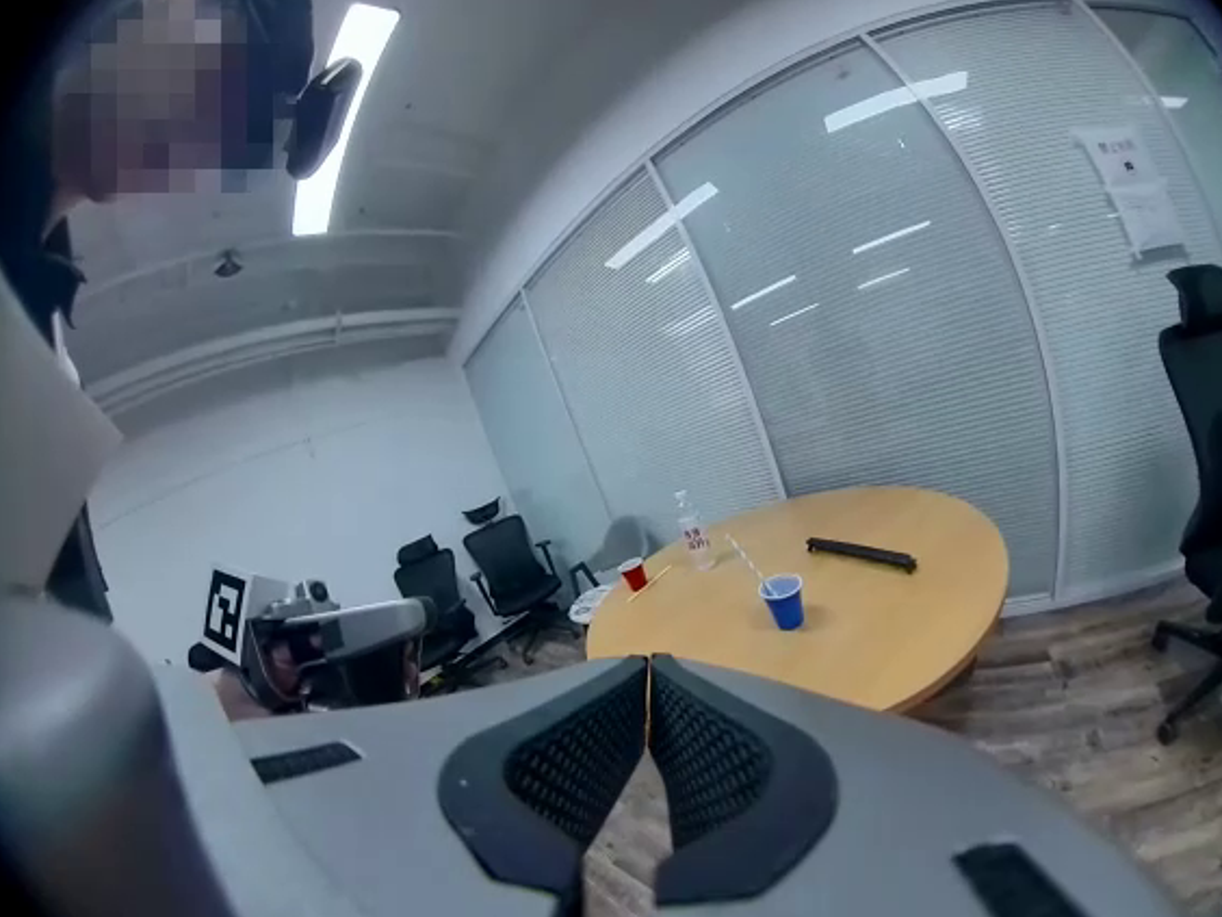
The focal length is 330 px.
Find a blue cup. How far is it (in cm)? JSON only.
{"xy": [778, 590], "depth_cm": 54.3}
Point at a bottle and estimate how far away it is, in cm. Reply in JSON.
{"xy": [696, 538], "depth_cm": 87.3}
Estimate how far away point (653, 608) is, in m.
0.78
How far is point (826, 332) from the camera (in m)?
1.05
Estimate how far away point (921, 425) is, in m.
0.97
